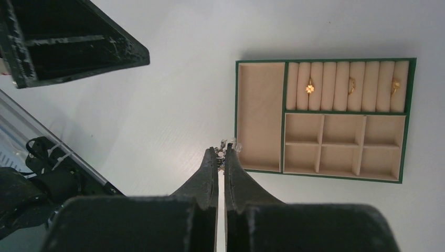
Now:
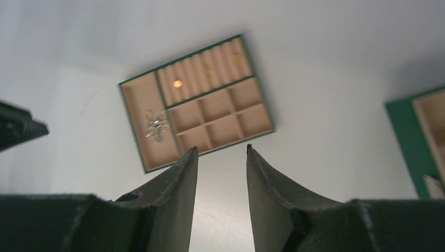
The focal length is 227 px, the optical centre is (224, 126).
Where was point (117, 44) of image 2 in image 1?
[245, 8]
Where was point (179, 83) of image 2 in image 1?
[311, 89]
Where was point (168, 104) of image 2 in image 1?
[288, 106]
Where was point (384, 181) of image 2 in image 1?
out of view
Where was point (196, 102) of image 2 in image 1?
[322, 116]
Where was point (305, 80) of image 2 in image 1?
out of view
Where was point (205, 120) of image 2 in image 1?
[322, 139]
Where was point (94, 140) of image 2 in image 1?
[180, 110]
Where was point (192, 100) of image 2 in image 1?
[318, 113]
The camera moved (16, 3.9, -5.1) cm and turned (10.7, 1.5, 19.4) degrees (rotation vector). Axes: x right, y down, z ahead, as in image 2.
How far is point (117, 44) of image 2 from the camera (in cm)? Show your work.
Same point in image 1: (245, 8)
Lens distortion: small
Without the rotation = (245, 8) rotated by (-10.7, -1.5, -19.4) degrees = (207, 58)
Disparity in x = 207 - 117 = 90 px
Pixels from centre = 207 - 224 = -17 px
Depth = (focal length * move right - pixels from centre * move ahead) / disparity = (227 * 16 - (-17) * (-5.1)) / 90 = (3632 - 86.7) / 90 = 3545.3 / 90 = 39.4 cm
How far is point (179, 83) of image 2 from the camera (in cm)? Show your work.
Same point in image 1: (311, 89)
Lens distortion: small
Without the rotation = (311, 89) rotated by (-10.7, -1.5, -19.4) degrees = (293, 106)
Disparity in x = 293 - 179 = 114 px
Pixels from centre = 293 - 224 = 69 px
Depth = (focal length * move right - pixels from centre * move ahead) / disparity = (227 * 16 - 69 * (-5.1)) / 114 = (3632 - (-351.9)) / 114 = 3983.9 / 114 = 34.9 cm
